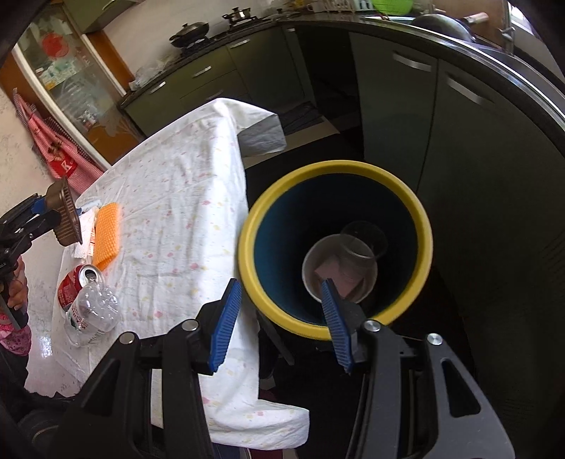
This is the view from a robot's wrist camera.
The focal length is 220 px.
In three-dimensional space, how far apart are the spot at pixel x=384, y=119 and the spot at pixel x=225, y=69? Roughly 1.165m
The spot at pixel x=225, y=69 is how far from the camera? Roughly 1.155m
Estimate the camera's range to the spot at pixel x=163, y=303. Roughly 0.210m
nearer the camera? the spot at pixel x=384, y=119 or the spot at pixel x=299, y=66 The spot at pixel x=384, y=119
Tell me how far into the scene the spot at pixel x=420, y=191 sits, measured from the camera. Roughly 0.610m
